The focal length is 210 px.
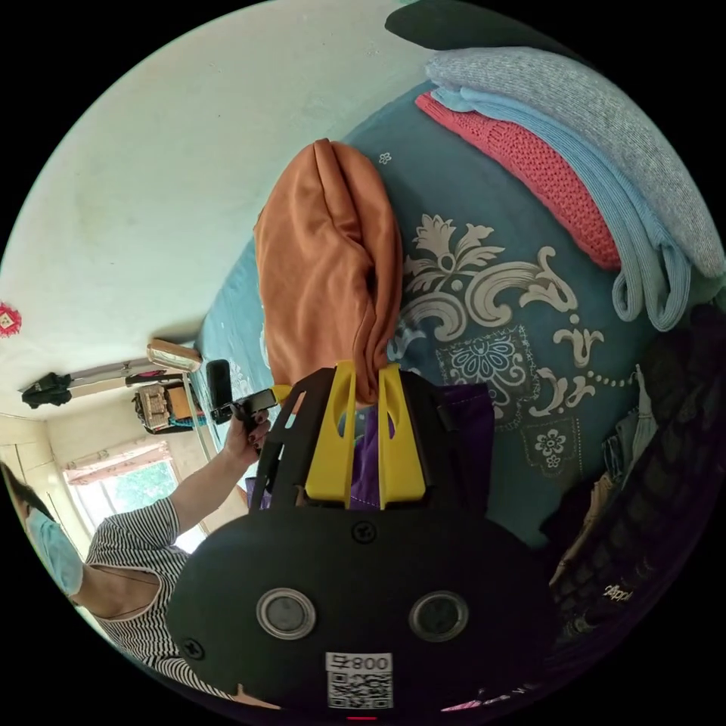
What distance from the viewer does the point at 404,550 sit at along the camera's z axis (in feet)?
0.134

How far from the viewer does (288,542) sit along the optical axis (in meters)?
0.041

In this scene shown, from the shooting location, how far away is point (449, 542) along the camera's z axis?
0.041m

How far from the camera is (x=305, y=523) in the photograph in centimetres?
4.6
